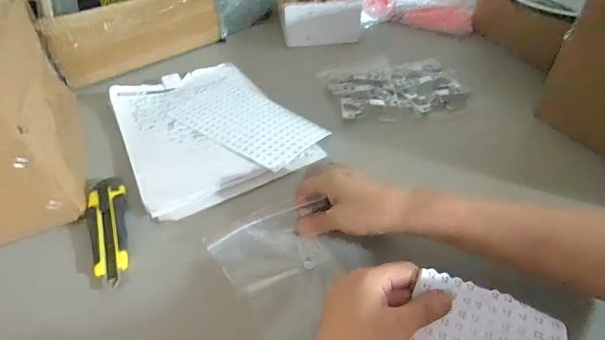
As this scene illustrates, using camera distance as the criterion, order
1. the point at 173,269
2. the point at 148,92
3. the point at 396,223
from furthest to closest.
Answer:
the point at 148,92
the point at 173,269
the point at 396,223

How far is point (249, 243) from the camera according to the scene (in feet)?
1.36

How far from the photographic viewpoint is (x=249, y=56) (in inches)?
32.79

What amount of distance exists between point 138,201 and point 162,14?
433 mm

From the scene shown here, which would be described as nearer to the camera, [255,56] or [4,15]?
[4,15]

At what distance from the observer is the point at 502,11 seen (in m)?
0.75

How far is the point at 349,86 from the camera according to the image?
63.4cm

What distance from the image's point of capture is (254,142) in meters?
0.54

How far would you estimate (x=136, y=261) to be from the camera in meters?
0.41

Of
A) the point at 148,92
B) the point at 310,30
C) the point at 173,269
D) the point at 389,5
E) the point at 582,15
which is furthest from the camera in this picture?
the point at 389,5

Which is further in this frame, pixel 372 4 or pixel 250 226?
pixel 372 4

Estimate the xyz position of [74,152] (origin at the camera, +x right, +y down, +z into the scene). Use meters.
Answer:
(-0.290, -0.023, 0.503)

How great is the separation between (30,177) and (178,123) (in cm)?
21.1

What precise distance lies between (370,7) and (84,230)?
2.465 feet

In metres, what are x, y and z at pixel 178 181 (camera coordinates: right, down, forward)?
(-0.155, 0.015, 0.486)

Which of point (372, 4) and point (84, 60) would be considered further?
point (372, 4)

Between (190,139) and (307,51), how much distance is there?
0.37 meters

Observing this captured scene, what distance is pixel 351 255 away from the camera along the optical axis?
15.59 inches

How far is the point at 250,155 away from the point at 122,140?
194 mm

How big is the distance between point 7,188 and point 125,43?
1.315 ft

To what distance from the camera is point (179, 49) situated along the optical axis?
80.2cm

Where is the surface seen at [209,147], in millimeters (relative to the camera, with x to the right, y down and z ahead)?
(-128, -32, 536)

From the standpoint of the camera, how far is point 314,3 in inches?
29.85
